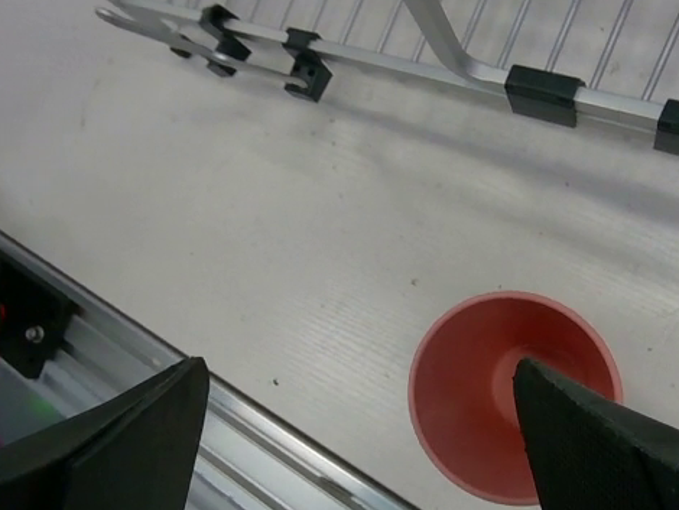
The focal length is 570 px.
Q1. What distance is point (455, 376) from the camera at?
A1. Looks like 24.9 cm.

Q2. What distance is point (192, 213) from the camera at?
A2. Looks like 42.0 cm.

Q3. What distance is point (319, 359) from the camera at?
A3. Looks like 35.7 cm.

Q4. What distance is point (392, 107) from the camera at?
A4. Looks like 36.5 cm.

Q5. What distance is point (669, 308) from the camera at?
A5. Looks like 27.9 cm.

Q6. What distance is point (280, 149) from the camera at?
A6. Looks like 39.6 cm.

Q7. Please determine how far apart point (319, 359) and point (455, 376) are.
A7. Estimated: 12.6 cm.

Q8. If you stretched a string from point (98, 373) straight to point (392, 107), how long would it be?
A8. Roughly 28.9 cm.

